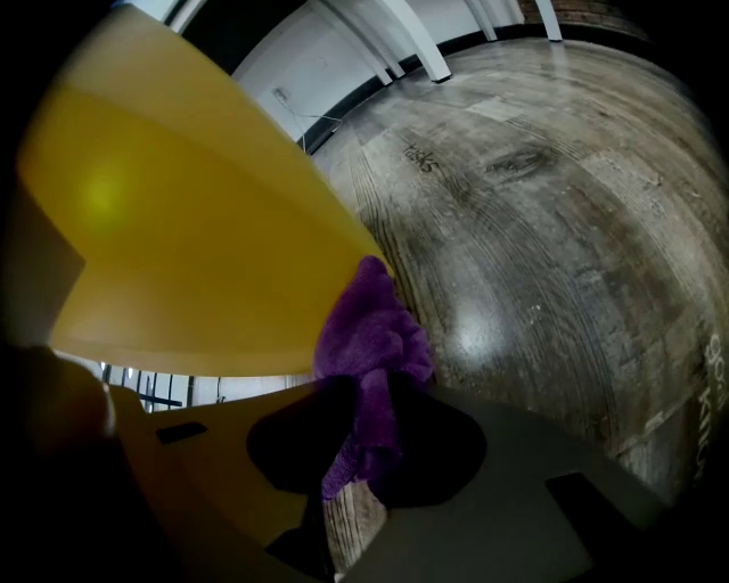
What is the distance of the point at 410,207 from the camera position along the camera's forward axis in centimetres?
17.6

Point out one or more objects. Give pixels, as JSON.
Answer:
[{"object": "purple cloth", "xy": [370, 336]}]

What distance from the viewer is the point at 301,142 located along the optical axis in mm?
882

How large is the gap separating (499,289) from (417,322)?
6.4 cm

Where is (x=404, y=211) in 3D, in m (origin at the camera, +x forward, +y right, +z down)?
(0.180, 0.040, -0.092)

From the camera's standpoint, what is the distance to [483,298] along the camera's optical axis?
10.6 cm

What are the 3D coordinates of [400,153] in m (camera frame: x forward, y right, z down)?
(0.232, 0.051, -0.229)

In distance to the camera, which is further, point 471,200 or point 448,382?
point 471,200

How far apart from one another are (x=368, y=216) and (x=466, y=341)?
0.187 metres

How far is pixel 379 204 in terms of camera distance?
0.697ft

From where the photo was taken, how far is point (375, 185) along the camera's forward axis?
9.35 inches

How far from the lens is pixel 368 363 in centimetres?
10.0

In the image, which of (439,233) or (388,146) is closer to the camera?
(439,233)

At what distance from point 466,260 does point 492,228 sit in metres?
0.035

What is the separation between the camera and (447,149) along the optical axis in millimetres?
173

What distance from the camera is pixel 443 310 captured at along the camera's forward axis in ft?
0.396

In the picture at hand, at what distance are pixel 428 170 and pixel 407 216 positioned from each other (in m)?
0.077
